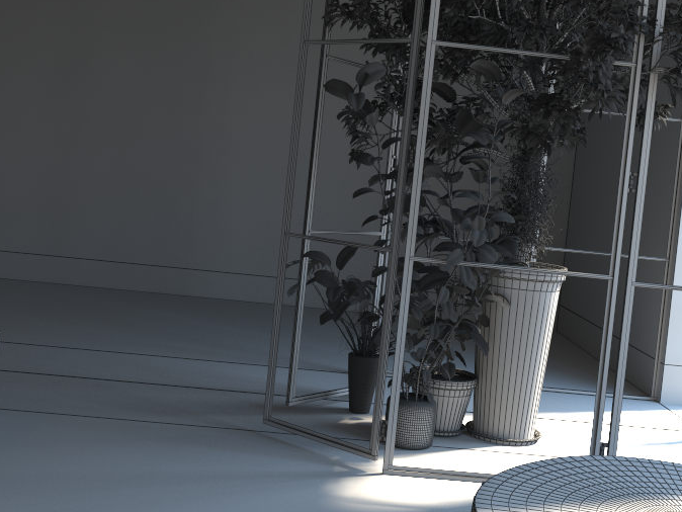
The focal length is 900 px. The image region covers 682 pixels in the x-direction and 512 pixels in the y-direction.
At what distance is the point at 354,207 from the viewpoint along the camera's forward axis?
10461 millimetres

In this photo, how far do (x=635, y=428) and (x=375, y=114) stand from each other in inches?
121

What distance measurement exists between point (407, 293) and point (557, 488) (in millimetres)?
1405

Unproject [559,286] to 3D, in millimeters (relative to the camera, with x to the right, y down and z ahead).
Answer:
(1345, 191, 5479)

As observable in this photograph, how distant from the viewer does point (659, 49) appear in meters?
4.54

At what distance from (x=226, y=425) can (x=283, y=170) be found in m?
5.44

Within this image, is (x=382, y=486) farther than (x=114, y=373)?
No

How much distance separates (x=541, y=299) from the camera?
17.7 ft

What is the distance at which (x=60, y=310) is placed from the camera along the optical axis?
28.9ft

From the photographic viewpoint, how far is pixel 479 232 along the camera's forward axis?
450 cm

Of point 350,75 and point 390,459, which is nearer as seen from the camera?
point 390,459

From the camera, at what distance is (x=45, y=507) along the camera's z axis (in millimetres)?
3913

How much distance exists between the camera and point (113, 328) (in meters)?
8.12

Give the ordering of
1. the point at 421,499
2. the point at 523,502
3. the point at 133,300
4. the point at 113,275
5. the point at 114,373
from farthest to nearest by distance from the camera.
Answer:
the point at 113,275 > the point at 133,300 > the point at 114,373 > the point at 421,499 > the point at 523,502

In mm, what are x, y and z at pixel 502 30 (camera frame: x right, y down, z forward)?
(890, -1242, 4859)

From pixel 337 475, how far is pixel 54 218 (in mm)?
6879

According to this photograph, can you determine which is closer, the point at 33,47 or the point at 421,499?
the point at 421,499

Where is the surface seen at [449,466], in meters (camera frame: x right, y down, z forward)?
(0.60, 1.15, 4.95)

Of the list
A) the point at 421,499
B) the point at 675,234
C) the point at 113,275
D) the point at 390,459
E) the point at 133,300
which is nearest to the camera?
the point at 421,499

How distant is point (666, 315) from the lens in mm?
7069

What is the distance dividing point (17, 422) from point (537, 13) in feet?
12.6

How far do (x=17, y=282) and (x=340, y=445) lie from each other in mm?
6575

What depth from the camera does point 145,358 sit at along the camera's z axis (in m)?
6.99
